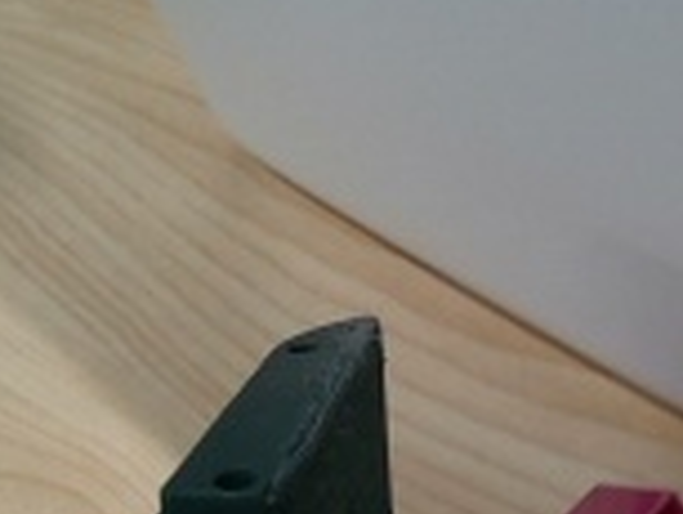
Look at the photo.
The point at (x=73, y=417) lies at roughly 11 in from the camera.
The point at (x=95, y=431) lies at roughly 10 in from the camera.
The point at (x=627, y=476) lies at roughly 8 in from the camera.
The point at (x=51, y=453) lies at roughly 10 in from the camera.
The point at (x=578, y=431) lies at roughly 8 in from the camera.
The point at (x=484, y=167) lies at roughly 8 in from the camera.
